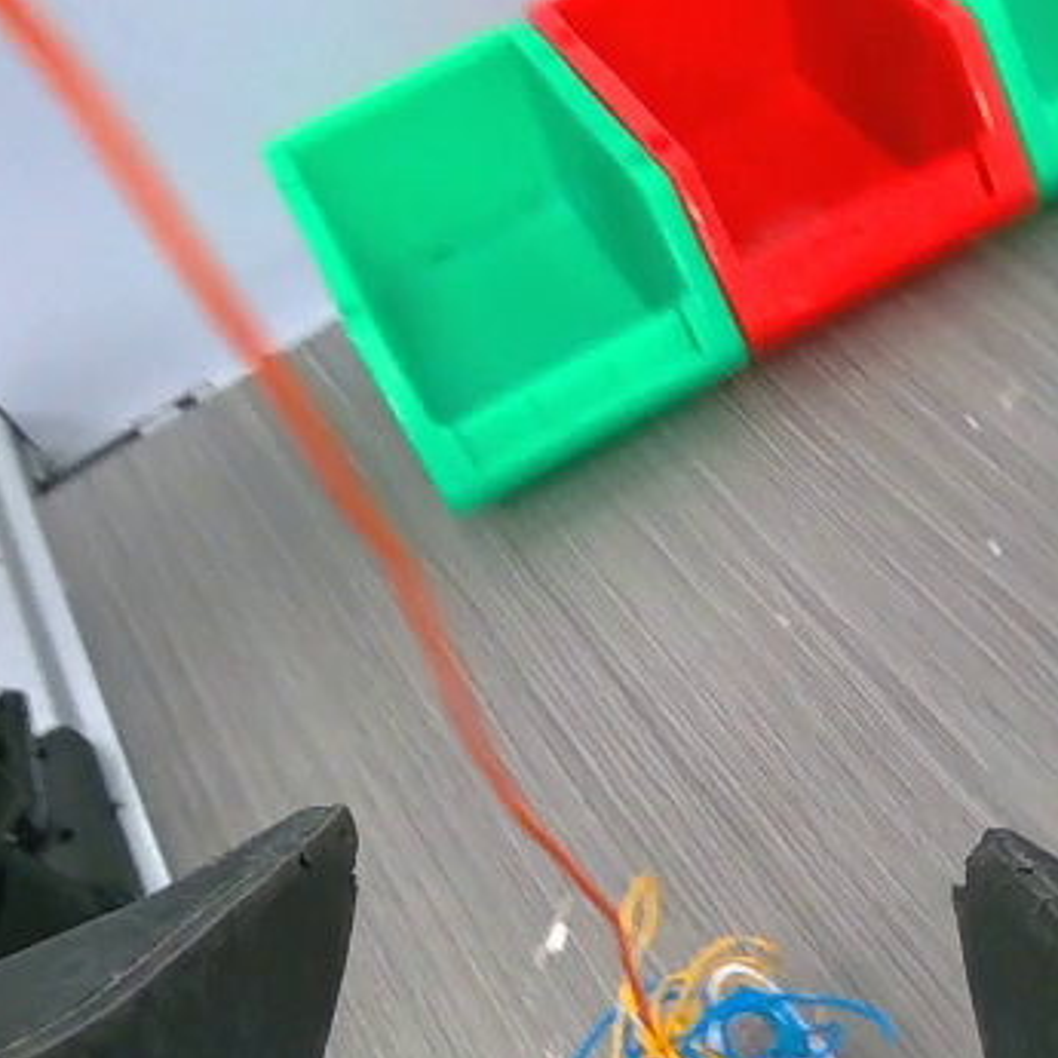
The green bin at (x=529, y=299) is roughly 12.0 centimeters across.
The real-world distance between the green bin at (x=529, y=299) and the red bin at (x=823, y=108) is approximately 15.6 centimeters.
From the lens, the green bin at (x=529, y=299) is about 50.8 centimeters away.
